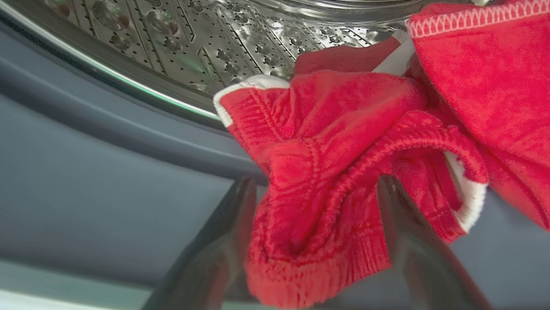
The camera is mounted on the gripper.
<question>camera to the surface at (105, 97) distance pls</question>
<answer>164 millimetres</answer>
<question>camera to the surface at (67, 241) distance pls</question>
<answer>125 millimetres</answer>
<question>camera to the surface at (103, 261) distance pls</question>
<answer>128 millimetres</answer>
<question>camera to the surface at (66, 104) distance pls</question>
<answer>150 millimetres</answer>
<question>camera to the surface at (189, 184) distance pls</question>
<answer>161 millimetres</answer>
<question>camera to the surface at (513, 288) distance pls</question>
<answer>111 millimetres</answer>
